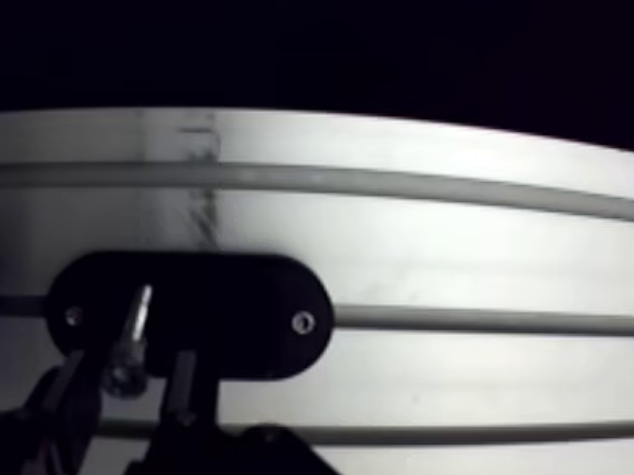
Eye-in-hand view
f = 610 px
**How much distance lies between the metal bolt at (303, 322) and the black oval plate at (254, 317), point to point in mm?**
They're about 18mm apart.

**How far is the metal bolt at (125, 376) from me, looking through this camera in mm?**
Around 174mm.

